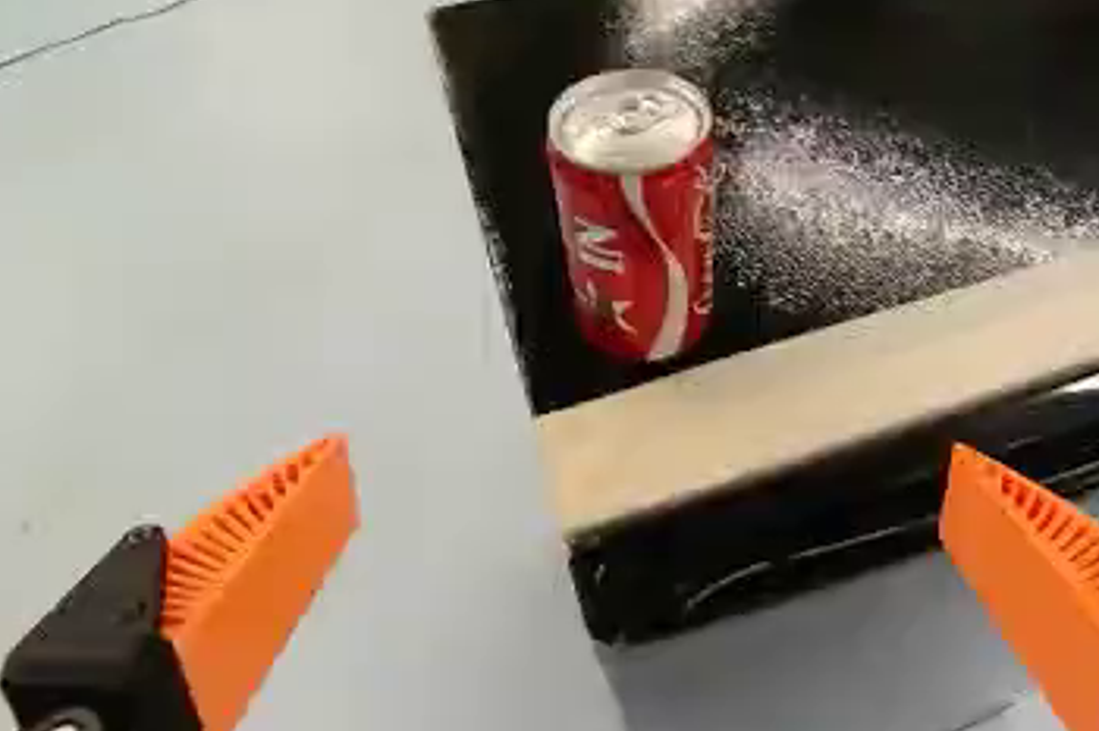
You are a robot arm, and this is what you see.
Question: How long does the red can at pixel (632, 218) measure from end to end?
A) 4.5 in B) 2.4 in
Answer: A)

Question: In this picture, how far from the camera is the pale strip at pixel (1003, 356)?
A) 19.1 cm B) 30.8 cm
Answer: B)

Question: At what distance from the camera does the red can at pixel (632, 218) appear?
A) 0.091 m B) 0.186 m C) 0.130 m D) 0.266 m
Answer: D)

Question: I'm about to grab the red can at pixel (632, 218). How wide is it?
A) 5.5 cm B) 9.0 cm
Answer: A)

